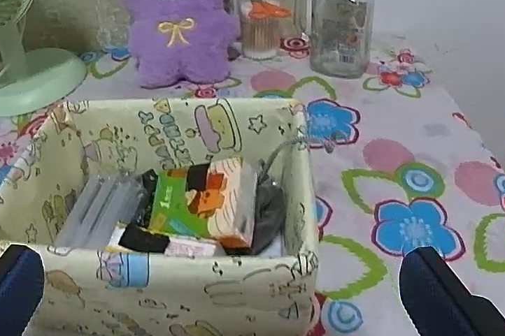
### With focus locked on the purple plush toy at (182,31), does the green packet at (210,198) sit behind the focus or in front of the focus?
in front of the focus

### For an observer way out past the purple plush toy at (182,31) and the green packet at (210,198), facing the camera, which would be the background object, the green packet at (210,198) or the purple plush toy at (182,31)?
the green packet

